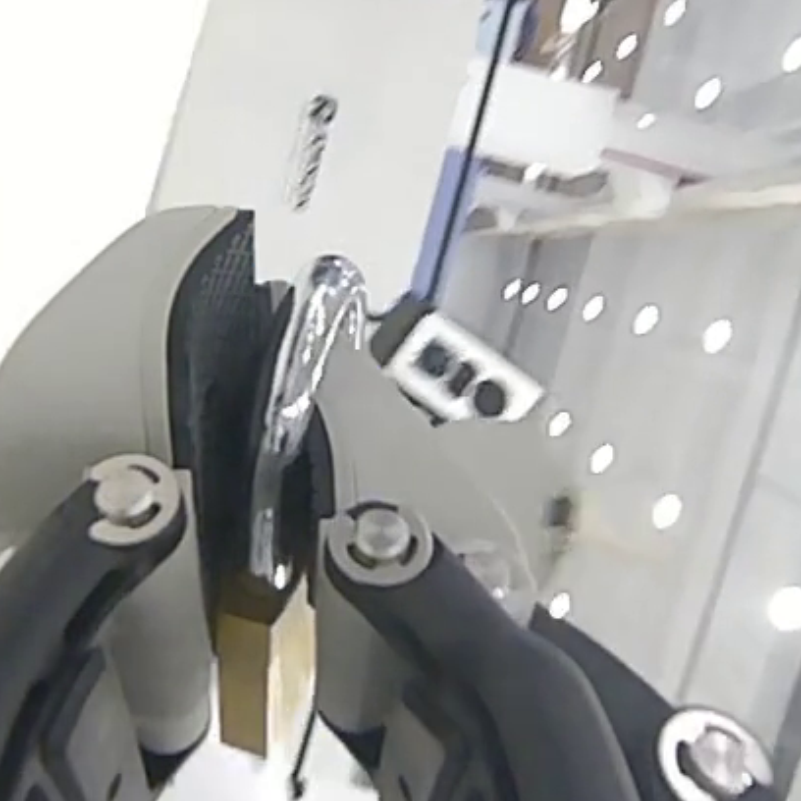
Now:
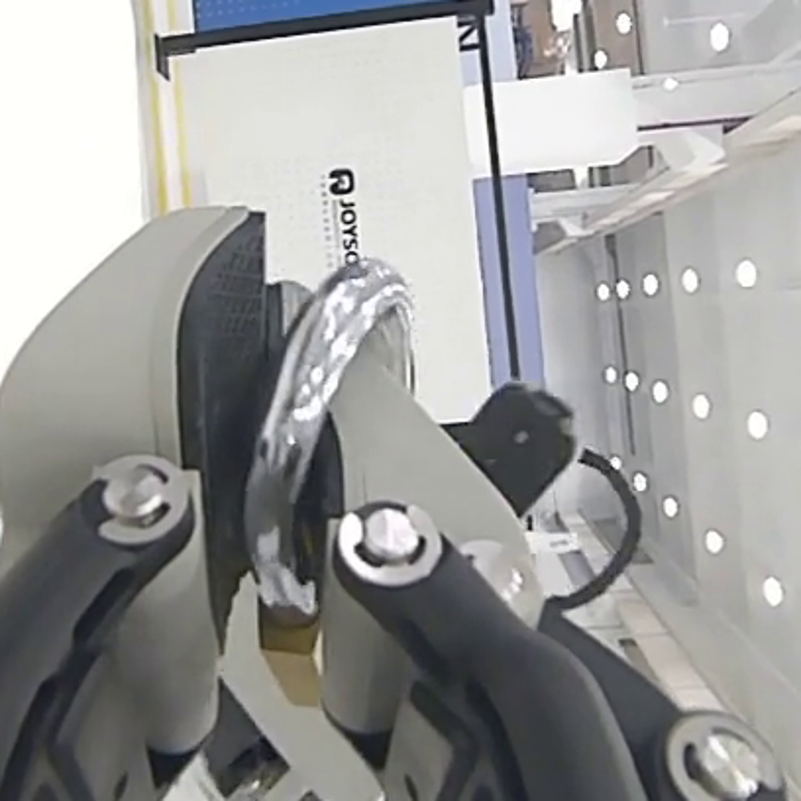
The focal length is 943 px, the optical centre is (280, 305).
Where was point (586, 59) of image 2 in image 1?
[579, 67]
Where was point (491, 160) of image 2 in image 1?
[470, 138]
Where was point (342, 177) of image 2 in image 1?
[324, 105]
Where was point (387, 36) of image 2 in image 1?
out of view
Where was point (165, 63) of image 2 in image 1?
out of view
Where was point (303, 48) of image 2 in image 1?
out of view
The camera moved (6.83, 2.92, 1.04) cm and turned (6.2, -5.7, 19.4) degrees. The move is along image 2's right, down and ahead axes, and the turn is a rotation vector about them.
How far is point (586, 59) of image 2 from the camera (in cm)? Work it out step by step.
Same point in image 1: (579, 67)
Lens distortion: small
Corrected for the turn = (579, 67) rotated by (-6.2, 5.7, -19.4) degrees = (593, 64)
Shift in x = 593 - 586 = 7 px, too small to triangulate
Depth ~ 651.3 cm
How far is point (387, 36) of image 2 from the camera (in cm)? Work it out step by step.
Same point in image 1: out of view, so can't triangulate
Depth ~ 327.7 cm
